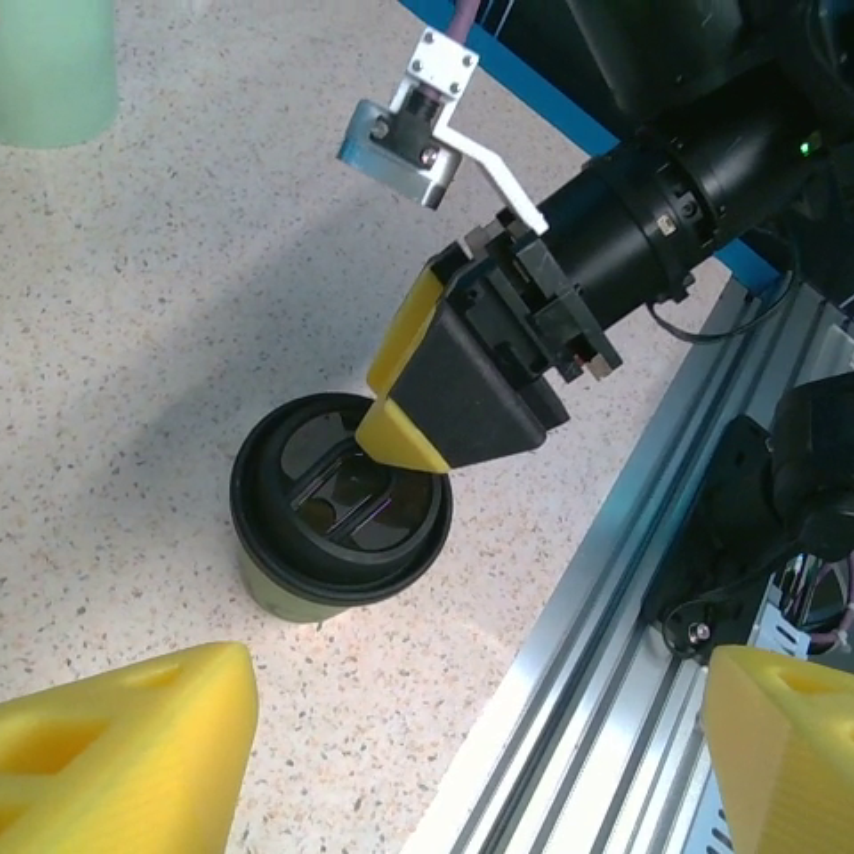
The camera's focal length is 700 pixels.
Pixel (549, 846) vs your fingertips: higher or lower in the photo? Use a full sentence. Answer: Pixel (549, 846) is lower in the photo.
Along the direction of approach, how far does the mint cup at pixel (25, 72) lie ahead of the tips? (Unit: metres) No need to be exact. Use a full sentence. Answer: The approach depth from the fingertips to the mint cup at pixel (25, 72) is about 0.35 m.
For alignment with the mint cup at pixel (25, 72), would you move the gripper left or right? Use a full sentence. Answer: The lateral correction needed for the mint cup at pixel (25, 72) is to the left.
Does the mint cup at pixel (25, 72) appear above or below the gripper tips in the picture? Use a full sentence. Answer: The mint cup at pixel (25, 72) appears above the gripper tips in the picture.
